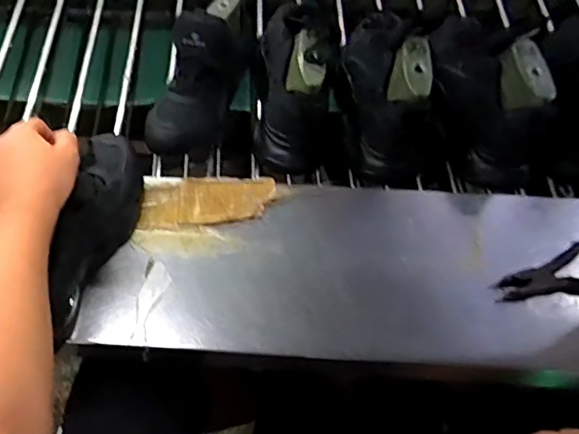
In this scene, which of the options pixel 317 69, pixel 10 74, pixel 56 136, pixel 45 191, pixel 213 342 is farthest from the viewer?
pixel 10 74

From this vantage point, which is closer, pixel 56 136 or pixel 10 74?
pixel 56 136

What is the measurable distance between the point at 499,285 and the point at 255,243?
294mm

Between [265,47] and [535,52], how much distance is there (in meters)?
0.353

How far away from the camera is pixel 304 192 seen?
2.423ft

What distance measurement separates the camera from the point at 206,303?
2.048 feet

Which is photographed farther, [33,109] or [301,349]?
[33,109]

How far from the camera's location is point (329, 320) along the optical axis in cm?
64.7

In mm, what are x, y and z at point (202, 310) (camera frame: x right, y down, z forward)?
(-103, 109, 619)

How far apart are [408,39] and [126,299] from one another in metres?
0.493

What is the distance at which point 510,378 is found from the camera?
692 millimetres

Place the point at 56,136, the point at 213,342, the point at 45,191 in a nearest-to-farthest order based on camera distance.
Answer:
the point at 45,191 → the point at 56,136 → the point at 213,342

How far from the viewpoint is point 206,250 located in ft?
2.167

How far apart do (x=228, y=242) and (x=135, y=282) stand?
12.8cm

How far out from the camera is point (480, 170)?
84.9 centimetres

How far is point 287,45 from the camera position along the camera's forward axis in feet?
2.531

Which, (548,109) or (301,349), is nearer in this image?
(301,349)

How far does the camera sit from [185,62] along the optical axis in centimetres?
75.9

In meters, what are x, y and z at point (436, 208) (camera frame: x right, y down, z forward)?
(0.181, -0.008, 0.777)

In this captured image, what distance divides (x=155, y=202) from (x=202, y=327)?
17.9 centimetres

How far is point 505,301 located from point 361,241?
0.176m

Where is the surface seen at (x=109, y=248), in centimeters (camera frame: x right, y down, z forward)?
(-21.6, 3.8, 62.3)

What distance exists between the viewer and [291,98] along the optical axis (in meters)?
0.714
